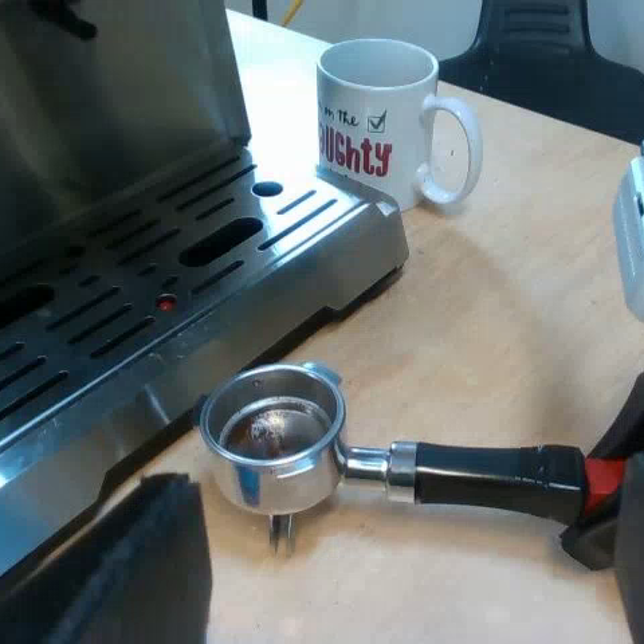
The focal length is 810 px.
the white mug seen at (381, 121) camera range:
525 millimeters
the white mug seen at (381, 121) breadth:
107 millimeters
the dark handle seen at (482, 474) to the metal holder seen at (274, 436) dist:
90 millimeters
lens-to-metal holder seen at (274, 436) distance:
350 millimeters
